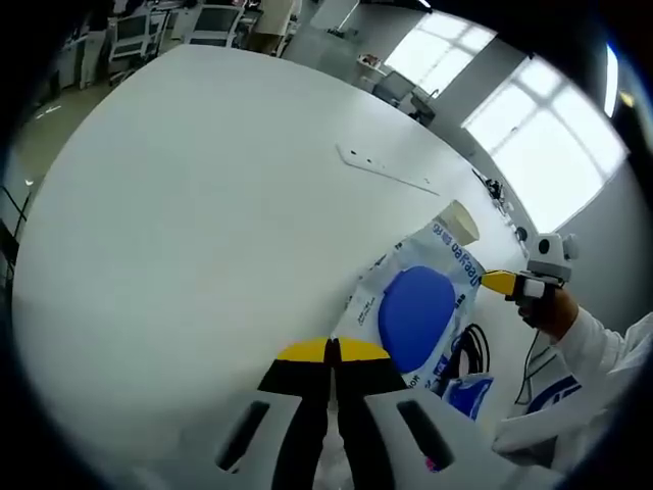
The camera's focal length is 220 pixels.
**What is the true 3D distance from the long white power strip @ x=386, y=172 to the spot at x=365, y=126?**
Approximately 0.181 metres.

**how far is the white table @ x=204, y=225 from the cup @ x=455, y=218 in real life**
Approximately 0.279 metres.

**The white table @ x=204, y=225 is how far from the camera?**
Approximately 0.162 metres.

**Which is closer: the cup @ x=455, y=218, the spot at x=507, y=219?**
The cup @ x=455, y=218.

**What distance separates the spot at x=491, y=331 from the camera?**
Approximately 0.315 metres.

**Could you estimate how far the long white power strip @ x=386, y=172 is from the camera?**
Approximately 0.379 metres.

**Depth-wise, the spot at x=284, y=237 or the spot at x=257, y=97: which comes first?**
The spot at x=284, y=237.

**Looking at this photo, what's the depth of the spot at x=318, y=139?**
Approximately 0.322 metres.

